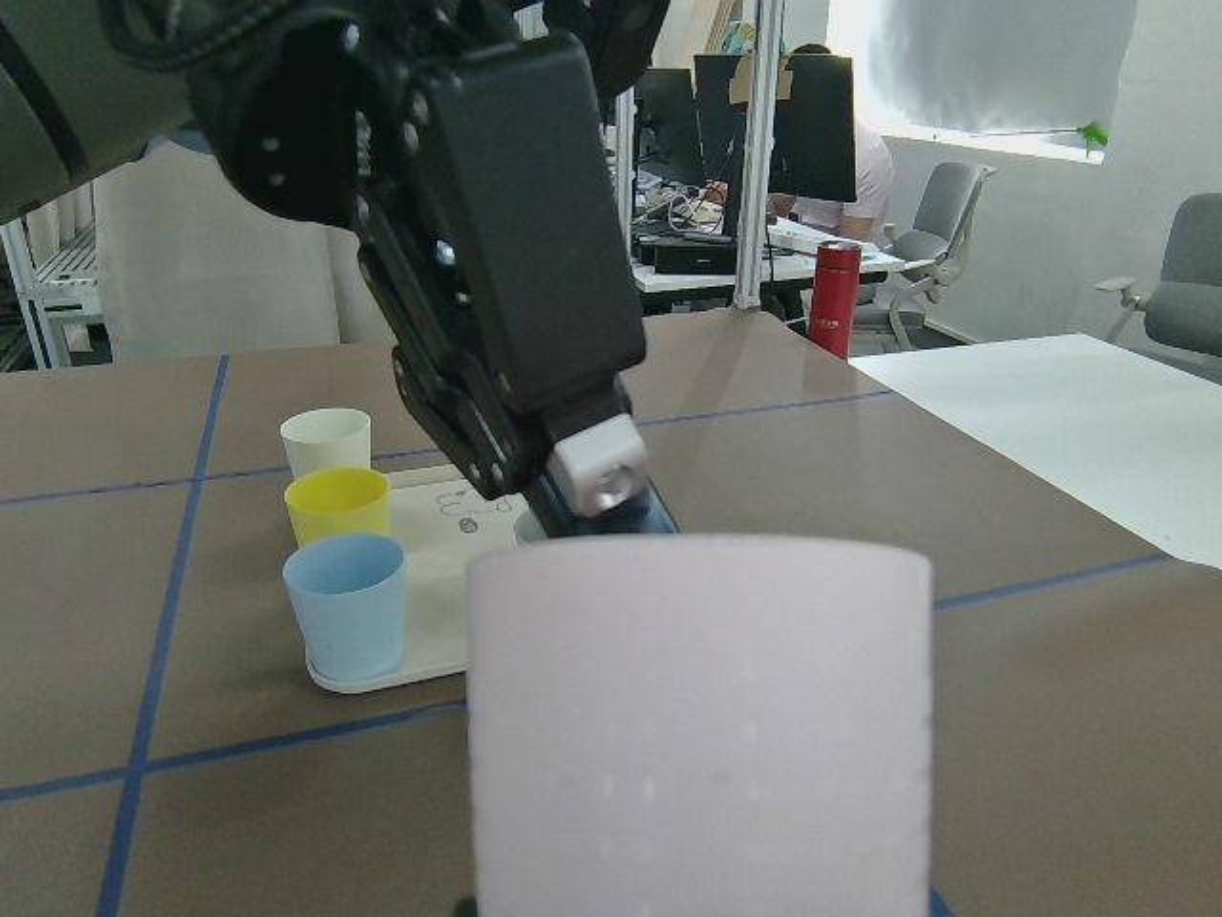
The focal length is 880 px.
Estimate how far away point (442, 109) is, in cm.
16.6
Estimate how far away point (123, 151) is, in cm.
29.3
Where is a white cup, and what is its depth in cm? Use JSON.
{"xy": [701, 707], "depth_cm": 10.4}
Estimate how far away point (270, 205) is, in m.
0.219
